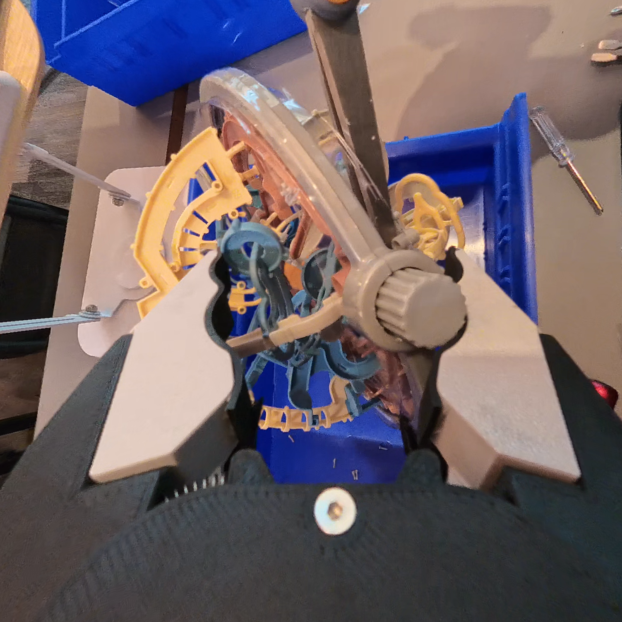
Which of the two, the grey ribbed knob at pixel (x=418, y=301) or the blue bin at pixel (x=512, y=205), is further from the camera?
a. the blue bin b. the grey ribbed knob
a
Which is the closer of the two, the small screwdriver at pixel (x=564, y=162) or pixel (x=99, y=218)?
a. pixel (x=99, y=218) b. the small screwdriver at pixel (x=564, y=162)
b
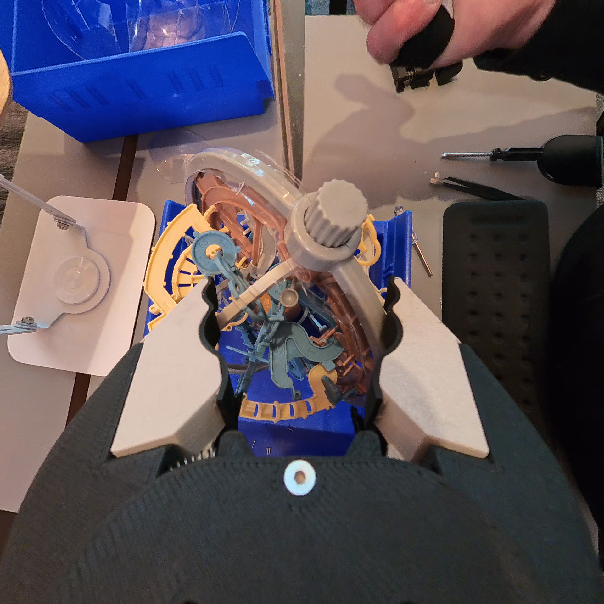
Which of the two, the ribbed knob at pixel (x=340, y=215) or the screwdriver at pixel (x=522, y=153), is further from the camera?
a. the screwdriver b. the ribbed knob
a
Which is the closer of the two, the large blue bin at pixel (x=140, y=91) or the small blue bin at pixel (x=397, y=248)?
a. the large blue bin b. the small blue bin
b
